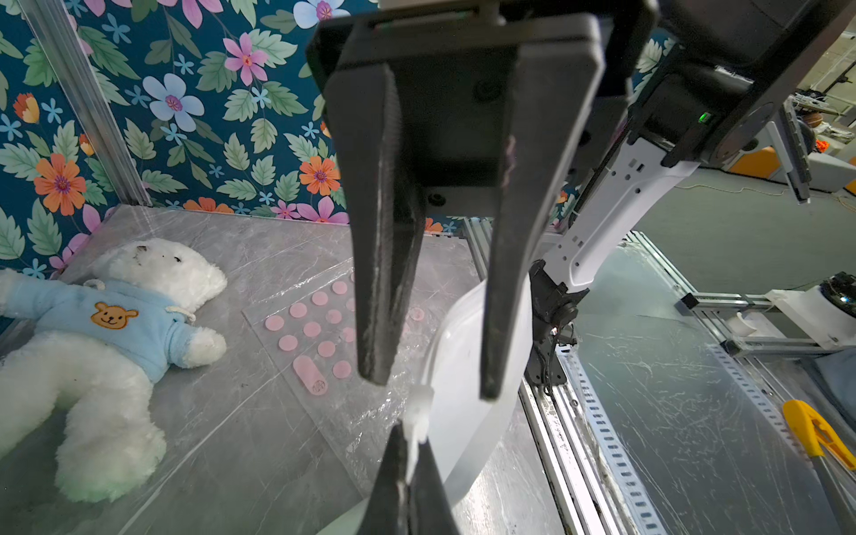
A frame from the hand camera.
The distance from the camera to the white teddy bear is 31.9 cm.
